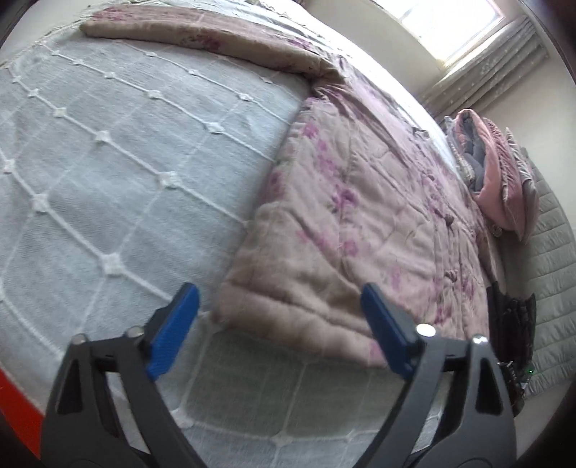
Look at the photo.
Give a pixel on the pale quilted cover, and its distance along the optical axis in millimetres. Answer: (108, 162), 116 millimeters
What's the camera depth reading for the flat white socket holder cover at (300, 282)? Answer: Can't see any flat white socket holder cover
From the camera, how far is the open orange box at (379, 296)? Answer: No open orange box visible
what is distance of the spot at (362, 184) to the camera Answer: About 191 millimeters
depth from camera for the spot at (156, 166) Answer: About 136 millimeters
